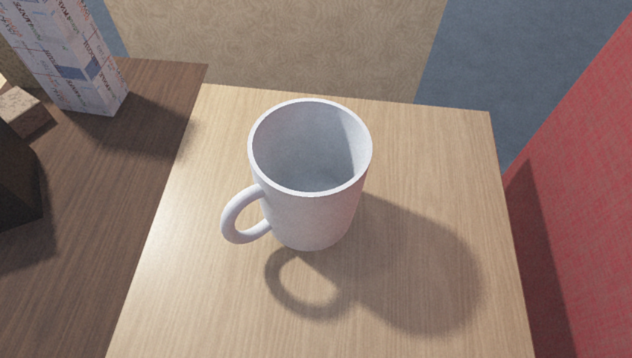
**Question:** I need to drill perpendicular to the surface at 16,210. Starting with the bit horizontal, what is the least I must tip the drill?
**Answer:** 0°.

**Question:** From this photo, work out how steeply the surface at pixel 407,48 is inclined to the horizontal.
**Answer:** 90°.

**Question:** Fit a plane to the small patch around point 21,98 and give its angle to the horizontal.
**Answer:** 0°.

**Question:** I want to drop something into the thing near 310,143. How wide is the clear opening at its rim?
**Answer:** 7.8 centimeters.

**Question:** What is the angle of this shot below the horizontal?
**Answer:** 57°.

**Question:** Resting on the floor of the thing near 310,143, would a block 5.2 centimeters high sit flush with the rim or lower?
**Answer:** Yep.

